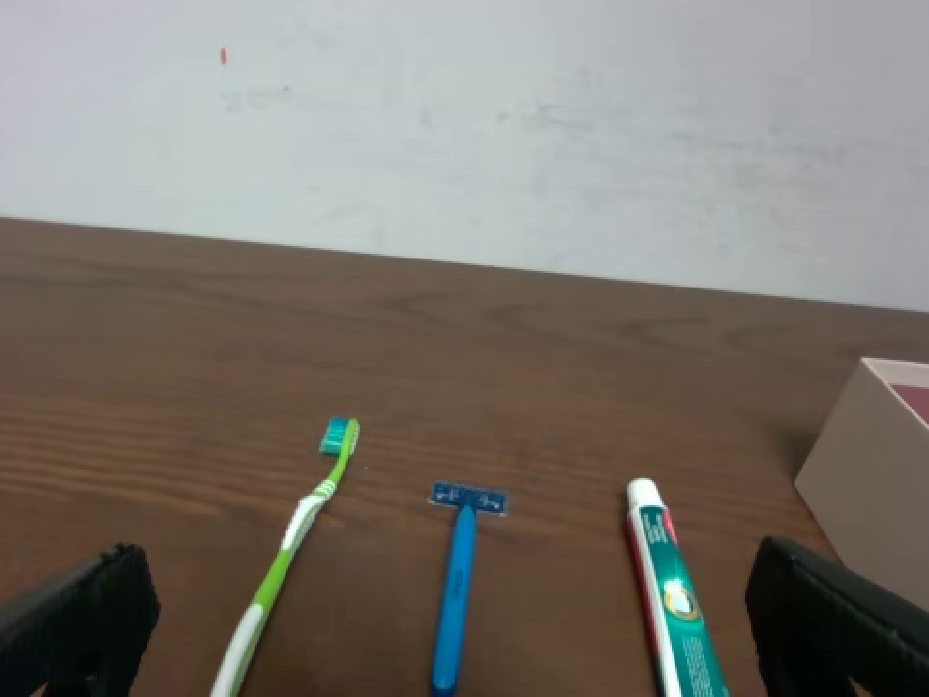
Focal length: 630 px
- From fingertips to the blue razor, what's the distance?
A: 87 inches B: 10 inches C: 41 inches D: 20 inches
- B: 10 inches
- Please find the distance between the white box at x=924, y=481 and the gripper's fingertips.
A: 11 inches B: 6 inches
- A: 11 inches
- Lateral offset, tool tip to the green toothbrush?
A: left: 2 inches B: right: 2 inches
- A: left: 2 inches
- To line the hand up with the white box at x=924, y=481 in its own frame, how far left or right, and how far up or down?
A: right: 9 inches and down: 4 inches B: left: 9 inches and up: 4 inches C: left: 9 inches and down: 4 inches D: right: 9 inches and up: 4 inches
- A: right: 9 inches and down: 4 inches
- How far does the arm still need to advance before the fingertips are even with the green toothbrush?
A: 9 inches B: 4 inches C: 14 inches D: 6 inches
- A: 9 inches
